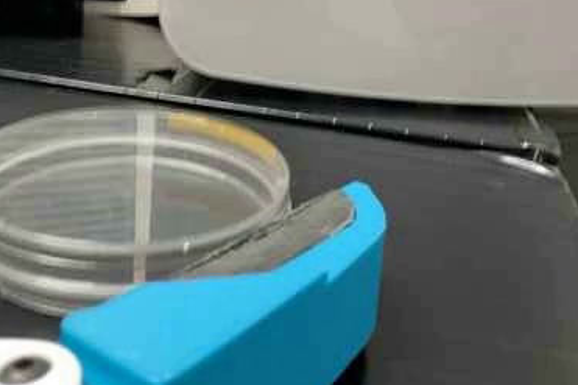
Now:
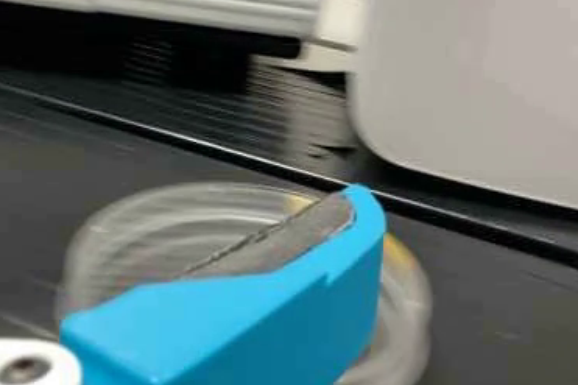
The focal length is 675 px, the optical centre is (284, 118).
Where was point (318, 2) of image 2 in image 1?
out of view
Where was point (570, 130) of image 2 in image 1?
[358, 25]
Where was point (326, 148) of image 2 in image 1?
[153, 72]
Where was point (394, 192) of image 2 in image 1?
[217, 100]
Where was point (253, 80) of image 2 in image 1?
[84, 26]
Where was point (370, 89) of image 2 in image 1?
[182, 7]
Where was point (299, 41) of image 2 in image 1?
out of view
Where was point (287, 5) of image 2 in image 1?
out of view
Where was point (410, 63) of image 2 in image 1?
out of view
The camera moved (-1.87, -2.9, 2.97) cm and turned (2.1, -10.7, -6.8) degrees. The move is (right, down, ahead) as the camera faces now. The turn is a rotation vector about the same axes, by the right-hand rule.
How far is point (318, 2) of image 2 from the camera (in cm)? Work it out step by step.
Same point in image 1: out of view, so can't triangulate
Estimated depth ≈ 38.5 cm
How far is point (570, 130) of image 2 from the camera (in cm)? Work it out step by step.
Same point in image 1: (358, 25)
Lens distortion: small
Corrected for the turn = (358, 25) rotated by (-2.1, 10.7, 6.8) degrees = (499, 64)
Disparity in x = 499 − 570 = -71 px
Pixels from centre = 499 − 284 = 215 px
Depth = (focal length × move right − pixels from centre × move ahead) ÷ disparity = (675 × (-1.87) − 215 × 2.97) ÷ (-71) = (-1262.25 − 638.55) ÷ (-71) = -1900.8 ÷ (-71) = 26.8 cm
